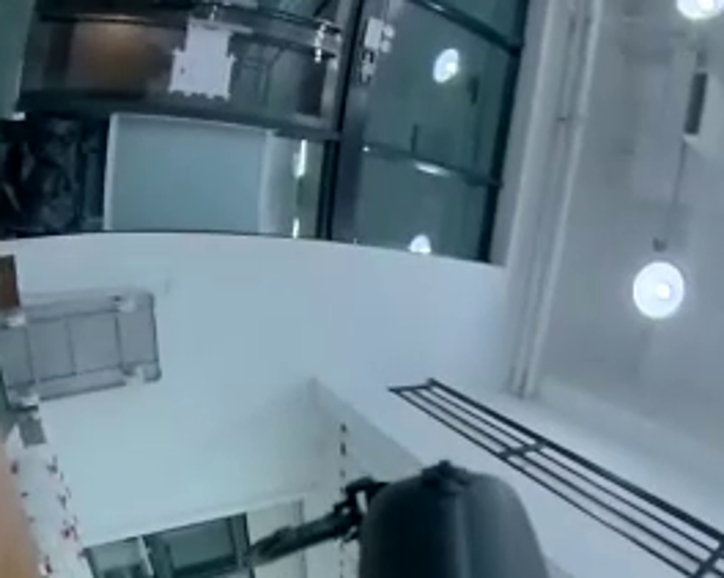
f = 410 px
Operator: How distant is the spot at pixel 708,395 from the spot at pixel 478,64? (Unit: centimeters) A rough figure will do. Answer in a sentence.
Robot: The actual distance between the spot at pixel 478,64 and the spot at pixel 708,395 is close to 369 centimeters.
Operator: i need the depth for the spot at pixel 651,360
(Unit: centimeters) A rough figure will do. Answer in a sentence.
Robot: Measured from the camera, the spot at pixel 651,360 is 310 centimeters away.
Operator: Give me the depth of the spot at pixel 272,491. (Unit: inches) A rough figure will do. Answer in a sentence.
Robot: From the viewpoint of this photo, the spot at pixel 272,491 is 127 inches away.
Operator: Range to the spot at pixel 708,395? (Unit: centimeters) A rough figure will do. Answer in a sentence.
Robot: Looking through the camera, the spot at pixel 708,395 is about 263 centimeters away.
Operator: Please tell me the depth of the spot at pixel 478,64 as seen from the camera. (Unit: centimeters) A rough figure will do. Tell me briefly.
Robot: The depth of the spot at pixel 478,64 is 395 centimeters.
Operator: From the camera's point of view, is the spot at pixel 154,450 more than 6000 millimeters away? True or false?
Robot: False
